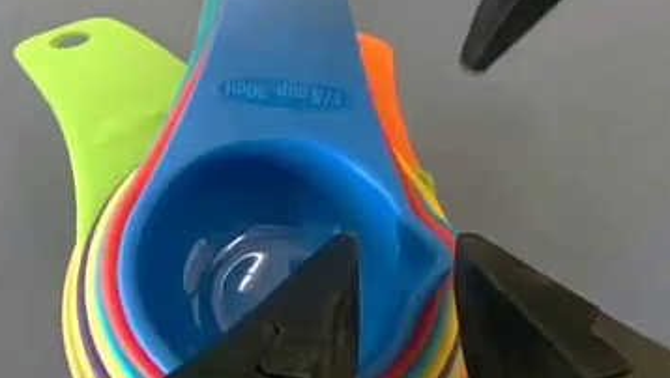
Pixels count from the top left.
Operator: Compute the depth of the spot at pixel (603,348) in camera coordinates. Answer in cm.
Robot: 6.5 centimeters
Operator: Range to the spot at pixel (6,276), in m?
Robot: 0.168 meters
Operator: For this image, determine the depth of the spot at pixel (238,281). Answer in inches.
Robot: 4.4 inches
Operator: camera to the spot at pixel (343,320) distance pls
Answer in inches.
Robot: 3.1 inches
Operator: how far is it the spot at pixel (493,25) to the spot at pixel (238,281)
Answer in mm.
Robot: 84 millimeters
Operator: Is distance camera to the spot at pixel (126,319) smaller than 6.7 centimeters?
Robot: no
